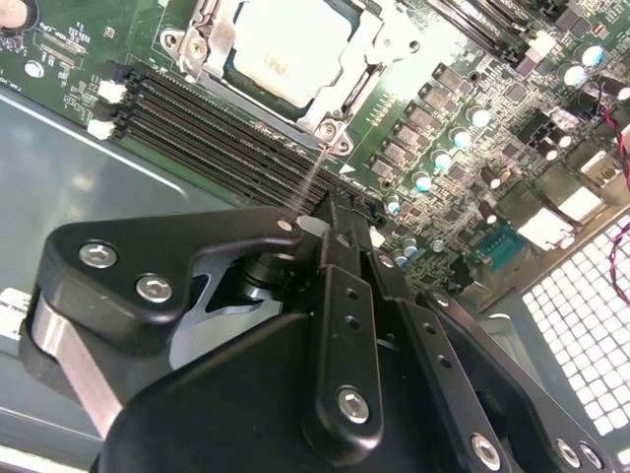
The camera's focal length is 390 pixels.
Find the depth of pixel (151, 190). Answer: Around 0.205 m
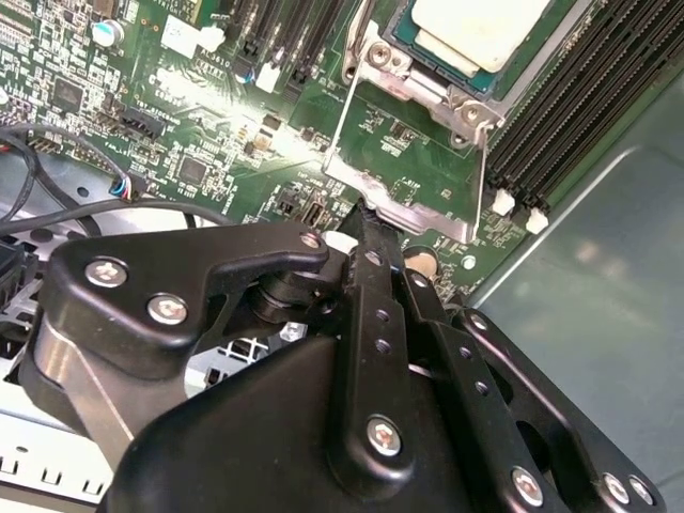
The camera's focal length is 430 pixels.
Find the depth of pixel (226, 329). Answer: Around 0.100 m
